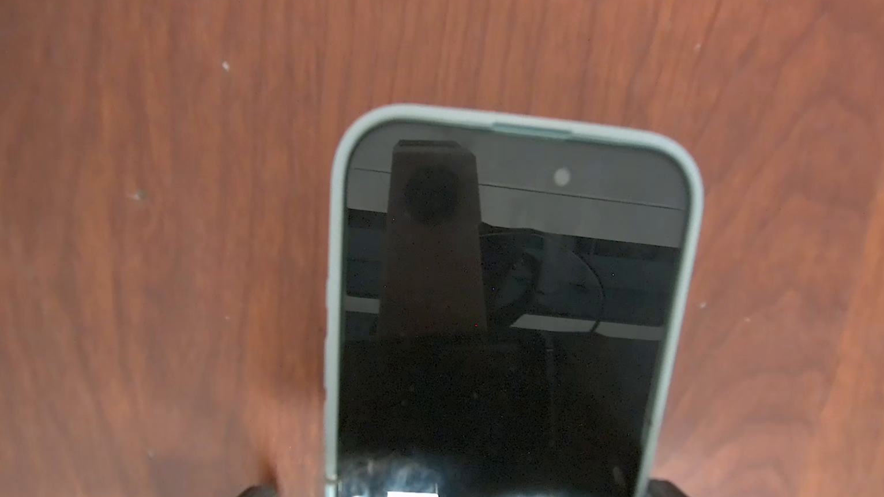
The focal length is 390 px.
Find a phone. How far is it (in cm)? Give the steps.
Location: (514, 229)
Opposite edges: (325, 356), (671, 369)
Apparent size = √((671 − 325)² + (369 − 356)²) = 346 px
Physical size ≈ 8.2 cm
Depth = focal length × physical size ÷ apparent size = 390 × 8.2 ÷ 346 = 9.2 cm
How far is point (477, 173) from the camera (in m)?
0.08
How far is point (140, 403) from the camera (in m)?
0.09
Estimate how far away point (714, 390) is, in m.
0.10
